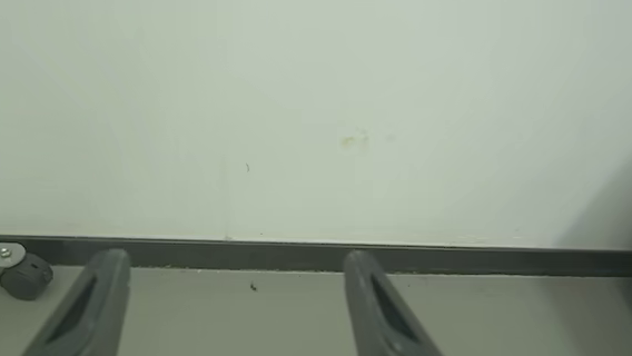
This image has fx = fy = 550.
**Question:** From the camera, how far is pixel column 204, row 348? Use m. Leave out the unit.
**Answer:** 0.630

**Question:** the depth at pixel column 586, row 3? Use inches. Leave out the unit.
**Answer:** 24.0

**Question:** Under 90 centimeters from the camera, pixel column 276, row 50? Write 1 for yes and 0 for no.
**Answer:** 1

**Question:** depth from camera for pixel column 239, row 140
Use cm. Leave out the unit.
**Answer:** 64.8

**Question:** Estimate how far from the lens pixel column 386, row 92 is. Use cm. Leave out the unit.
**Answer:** 63.8

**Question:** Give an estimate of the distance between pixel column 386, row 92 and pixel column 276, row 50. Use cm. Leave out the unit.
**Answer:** 13.3

